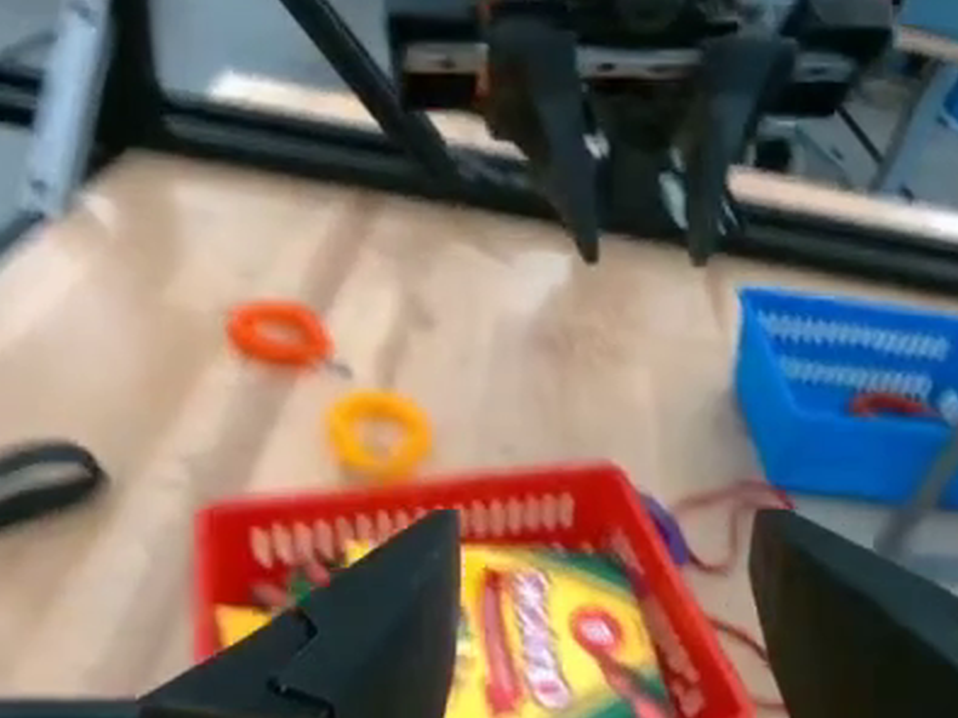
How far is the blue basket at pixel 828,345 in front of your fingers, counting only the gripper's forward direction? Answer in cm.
Approx. 33.8cm.
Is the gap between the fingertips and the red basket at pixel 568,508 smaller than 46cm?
Yes.
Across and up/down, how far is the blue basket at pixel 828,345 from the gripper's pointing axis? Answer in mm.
Right by 161mm, down by 70mm.
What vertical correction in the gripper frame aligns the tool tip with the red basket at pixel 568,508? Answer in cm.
Down by 8.6cm.
